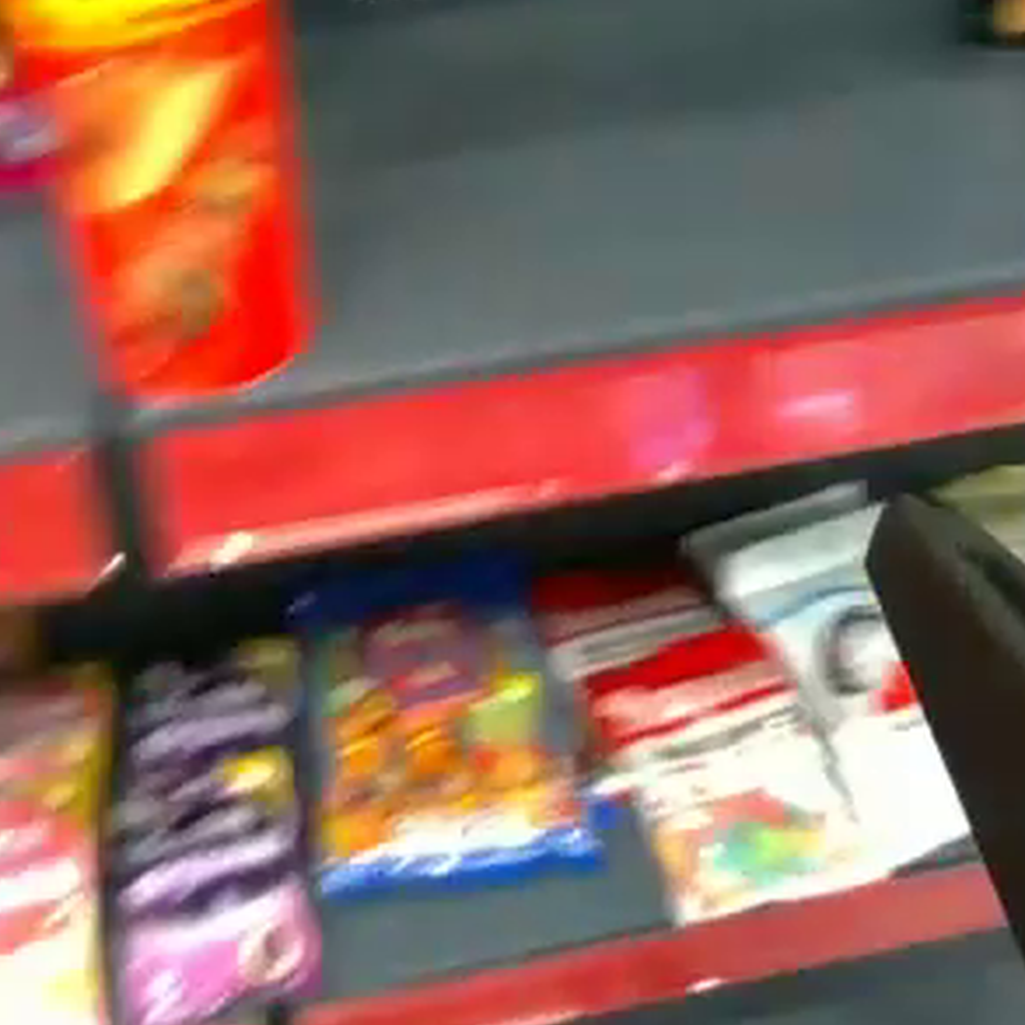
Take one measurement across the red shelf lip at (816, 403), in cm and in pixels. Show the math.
Actual size: about 4.1 cm
Edges: (804, 329), (825, 456)
Size in the image = sqrt((825 - 804)^2 + (456 - 329)^2) = 129 px
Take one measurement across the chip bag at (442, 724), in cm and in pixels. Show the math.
Actual size: about 15.5 cm
Edges: (314, 742), (557, 709)
Size in the image = sqrt((557 - 314)^2 + (742 - 709)^2) = 245 px
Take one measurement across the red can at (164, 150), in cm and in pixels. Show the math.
Actual size: about 6.3 cm
Edges: (59, 174), (288, 122)
Size in the image = sqrt((288 - 59)^2 + (174 - 122)^2) = 235 px
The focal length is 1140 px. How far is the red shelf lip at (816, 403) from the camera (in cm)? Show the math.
Distance = focal length * actual size / size in the image = 1140 * 4.1 / 129 = 36.2 cm
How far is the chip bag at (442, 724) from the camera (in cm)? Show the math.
Distance = focal length * actual size / size in the image = 1140 * 15.5 / 245 = 72.1 cm
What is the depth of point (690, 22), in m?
0.526
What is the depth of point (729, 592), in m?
0.752
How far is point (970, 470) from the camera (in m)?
0.864
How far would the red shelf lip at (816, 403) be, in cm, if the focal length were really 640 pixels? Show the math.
Distance = focal length * actual size / size in the image = 640 * 4.1 / 129 = 20.3 cm
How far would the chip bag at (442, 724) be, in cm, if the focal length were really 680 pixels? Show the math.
Distance = focal length * actual size / size in the image = 680 * 15.5 / 245 = 43.0 cm
